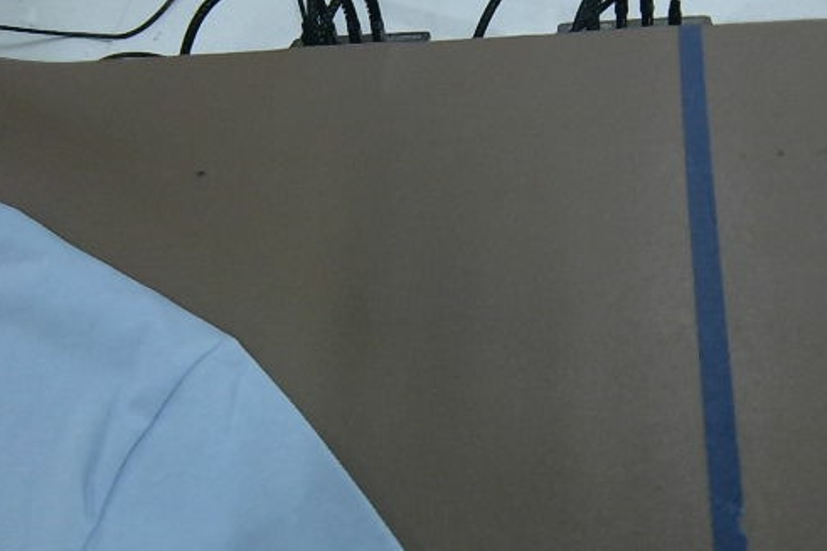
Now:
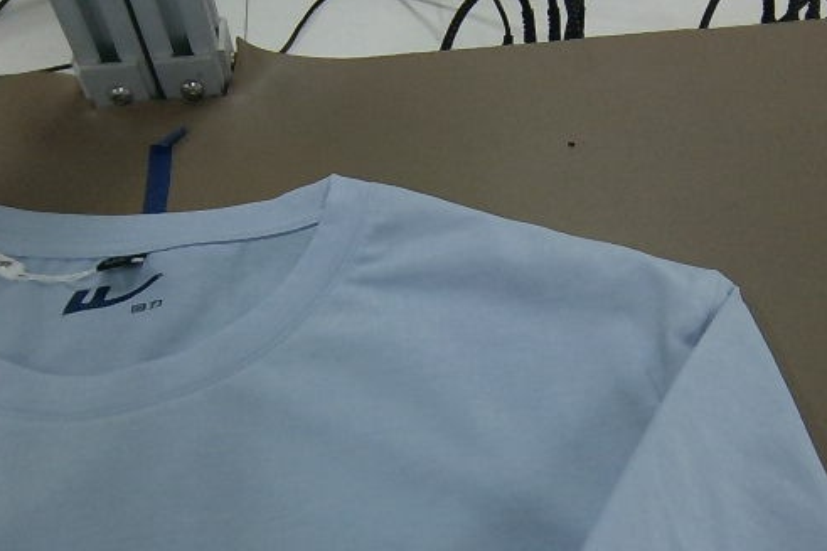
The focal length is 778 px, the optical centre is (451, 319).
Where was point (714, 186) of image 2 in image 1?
[298, 237]
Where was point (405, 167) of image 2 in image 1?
[34, 187]
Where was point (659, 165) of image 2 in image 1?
[260, 207]
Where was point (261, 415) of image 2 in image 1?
out of view
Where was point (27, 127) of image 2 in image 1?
out of view
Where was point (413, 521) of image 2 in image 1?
out of view
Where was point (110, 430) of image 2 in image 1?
out of view
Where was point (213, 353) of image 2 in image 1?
out of view
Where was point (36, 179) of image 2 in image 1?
out of view
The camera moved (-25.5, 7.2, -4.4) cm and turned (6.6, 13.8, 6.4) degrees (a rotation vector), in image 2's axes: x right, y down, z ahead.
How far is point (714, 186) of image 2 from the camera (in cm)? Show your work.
In image 1: (298, 237)
Lens distortion: small
Corrected for the turn = (298, 237) rotated by (-6.6, -13.8, -6.4) degrees = (87, 354)
Parallax in x = 87 − 714 = -627 px
Pixels from centre = 87 − 451 = -364 px
Depth = (focal length × move right − pixels from centre × move ahead) / parallax = (778 × (-25.5) − (-364) × (-4.4)) / (-627) = (-19839 − 1601.6) / (-627) = -21440.6 / (-627) = 34.2 cm
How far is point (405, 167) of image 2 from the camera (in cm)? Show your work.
In image 1: (34, 187)
Lens distortion: small
Corrected for the turn = (34, 187) rotated by (-6.6, -13.8, -6.4) degrees = (-252, 329)
Parallax in x = -252 − 405 = -657 px
Pixels from centre = -252 − 451 = -703 px
Depth = (focal length × move right − pixels from centre × move ahead) / parallax = (778 × (-25.5) − (-703) × (-4.4)) / (-657) = (-19839 − 3093.2) / (-657) = -22932.2 / (-657) = 34.9 cm
